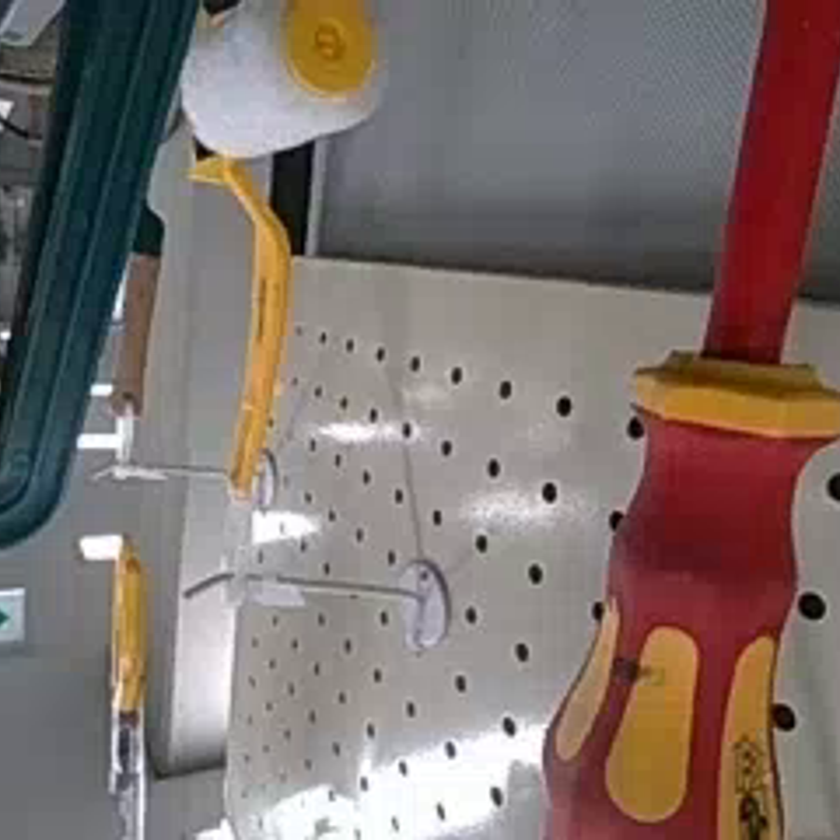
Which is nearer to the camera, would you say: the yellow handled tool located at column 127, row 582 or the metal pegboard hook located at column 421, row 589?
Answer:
the metal pegboard hook
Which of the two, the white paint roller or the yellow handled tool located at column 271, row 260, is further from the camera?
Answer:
the yellow handled tool
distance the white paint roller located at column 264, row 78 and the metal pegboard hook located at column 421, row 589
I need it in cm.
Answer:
roughly 20.1 centimetres
